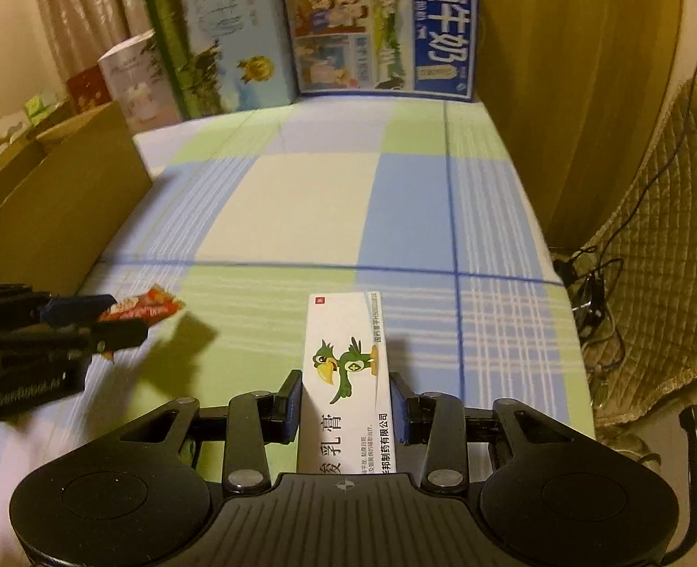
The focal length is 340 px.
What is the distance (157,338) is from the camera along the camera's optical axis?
23.3 centimetres

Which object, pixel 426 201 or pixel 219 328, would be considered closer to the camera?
pixel 219 328

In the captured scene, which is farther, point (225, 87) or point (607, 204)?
point (607, 204)

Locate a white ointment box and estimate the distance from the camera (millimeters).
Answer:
(345,379), 130 millimeters

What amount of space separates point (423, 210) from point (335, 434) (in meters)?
0.229

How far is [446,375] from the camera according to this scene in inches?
7.86

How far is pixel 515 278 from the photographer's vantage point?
242 millimetres

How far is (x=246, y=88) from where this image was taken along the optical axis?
0.461 m

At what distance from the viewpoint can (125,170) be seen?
323 mm

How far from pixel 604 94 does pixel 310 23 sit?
569mm

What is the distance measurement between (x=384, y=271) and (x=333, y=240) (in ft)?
0.180

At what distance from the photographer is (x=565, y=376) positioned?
18.8 cm

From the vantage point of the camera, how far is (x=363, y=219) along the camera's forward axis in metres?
0.296

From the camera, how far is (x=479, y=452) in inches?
5.86

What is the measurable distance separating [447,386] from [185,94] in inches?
22.58

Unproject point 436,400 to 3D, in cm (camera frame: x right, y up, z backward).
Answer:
(2.6, -3.4, -9.4)

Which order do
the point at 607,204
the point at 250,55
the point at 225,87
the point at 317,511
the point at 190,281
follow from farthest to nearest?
the point at 607,204 → the point at 225,87 → the point at 250,55 → the point at 190,281 → the point at 317,511

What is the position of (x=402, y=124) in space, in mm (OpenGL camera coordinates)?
(71, 209, -411)
